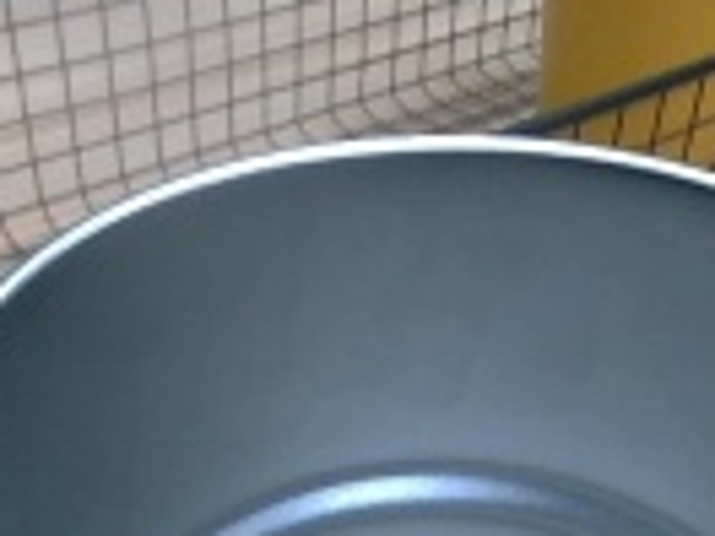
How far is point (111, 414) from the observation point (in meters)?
0.095

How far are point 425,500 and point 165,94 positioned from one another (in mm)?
315

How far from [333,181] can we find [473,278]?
1.6cm

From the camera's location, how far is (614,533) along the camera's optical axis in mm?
112

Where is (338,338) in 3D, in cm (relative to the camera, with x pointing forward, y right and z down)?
(10.7, -0.2, 0.7)

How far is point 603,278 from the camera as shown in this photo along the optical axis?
0.105m

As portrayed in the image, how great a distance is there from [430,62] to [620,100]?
0.691 ft

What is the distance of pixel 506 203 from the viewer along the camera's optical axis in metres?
0.104

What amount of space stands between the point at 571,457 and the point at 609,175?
28mm

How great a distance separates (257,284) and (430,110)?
0.313 m

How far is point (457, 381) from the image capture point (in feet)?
0.369

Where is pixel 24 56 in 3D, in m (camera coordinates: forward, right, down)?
(0.437, -0.121, -0.076)

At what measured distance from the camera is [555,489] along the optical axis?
11.4cm

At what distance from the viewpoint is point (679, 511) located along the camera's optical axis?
107mm

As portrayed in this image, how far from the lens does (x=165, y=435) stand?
0.100 metres

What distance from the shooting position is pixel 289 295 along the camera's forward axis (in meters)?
0.103

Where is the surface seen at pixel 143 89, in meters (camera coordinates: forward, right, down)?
(0.417, -0.074, -0.061)
